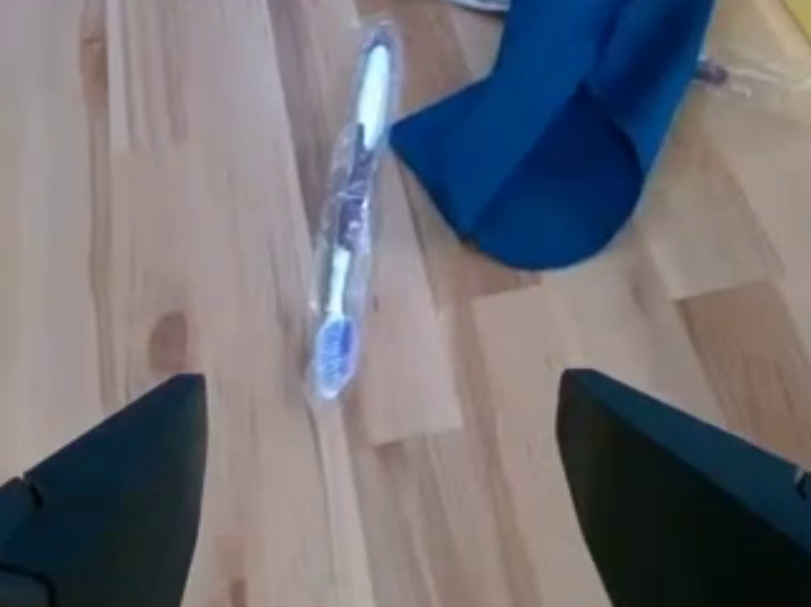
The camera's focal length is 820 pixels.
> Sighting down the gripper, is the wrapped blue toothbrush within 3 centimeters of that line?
no
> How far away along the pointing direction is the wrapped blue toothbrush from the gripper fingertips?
23.5 centimeters
